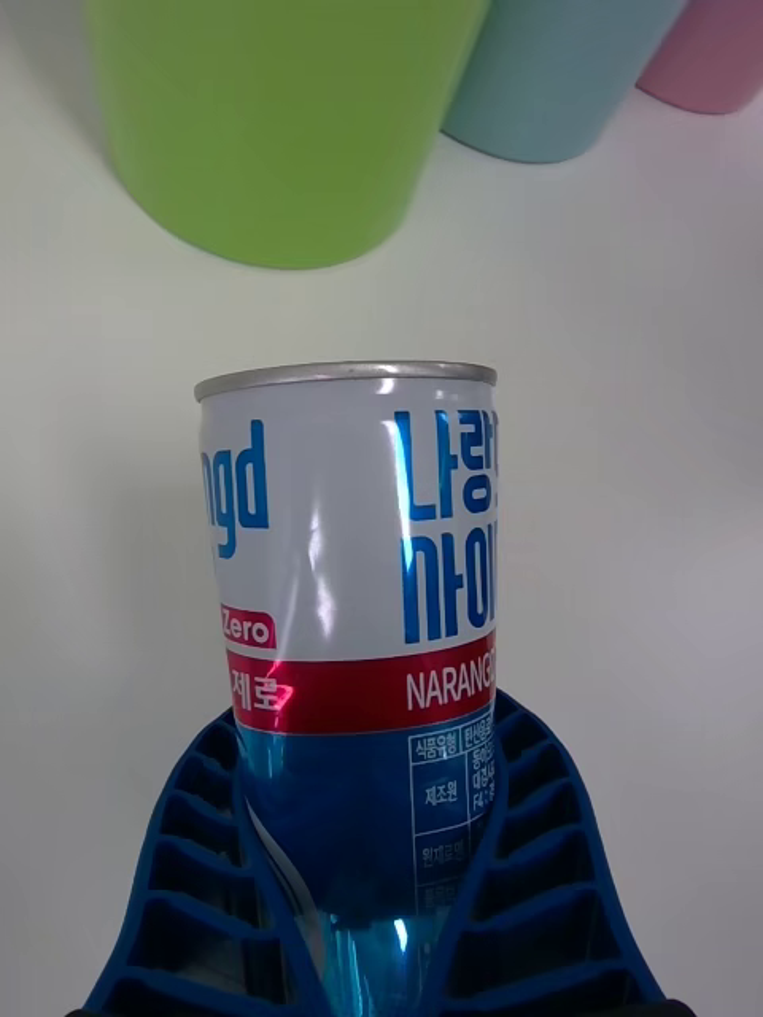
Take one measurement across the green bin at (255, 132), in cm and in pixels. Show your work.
Physical size ≈ 13.5 cm
Edge pixels: (108, 134), (434, 134)
Apparent size = 434 - 108 = 326 px
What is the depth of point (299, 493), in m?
0.09
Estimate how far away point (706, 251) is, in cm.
37.5
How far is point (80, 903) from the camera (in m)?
0.18
